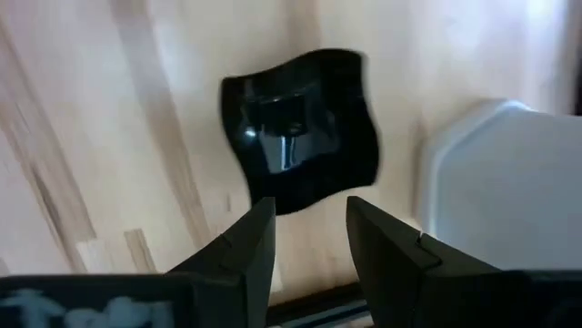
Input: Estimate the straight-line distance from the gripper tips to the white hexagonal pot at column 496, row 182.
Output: 0.125 metres
